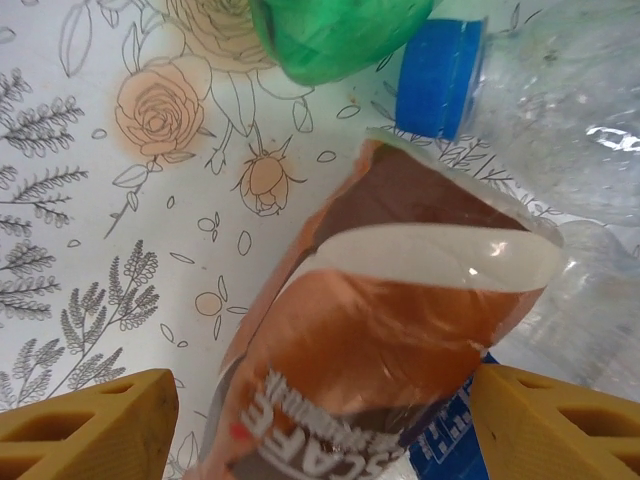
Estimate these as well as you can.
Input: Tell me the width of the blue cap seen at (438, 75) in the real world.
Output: Around 0.019 metres
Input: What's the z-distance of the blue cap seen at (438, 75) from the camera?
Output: Around 0.096 metres
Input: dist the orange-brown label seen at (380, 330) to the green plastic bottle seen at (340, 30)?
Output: Around 0.062 metres
